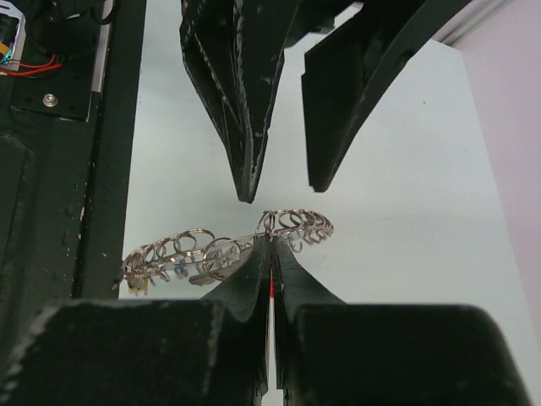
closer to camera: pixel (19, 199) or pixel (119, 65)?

pixel (19, 199)

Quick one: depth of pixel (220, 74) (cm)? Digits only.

15.6

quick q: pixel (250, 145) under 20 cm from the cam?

Yes.

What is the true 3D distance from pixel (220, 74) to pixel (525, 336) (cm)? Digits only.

71.5

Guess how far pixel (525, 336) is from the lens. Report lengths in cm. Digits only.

59.2

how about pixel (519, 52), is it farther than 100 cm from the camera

No.

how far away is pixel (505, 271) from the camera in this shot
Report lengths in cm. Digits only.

61.8

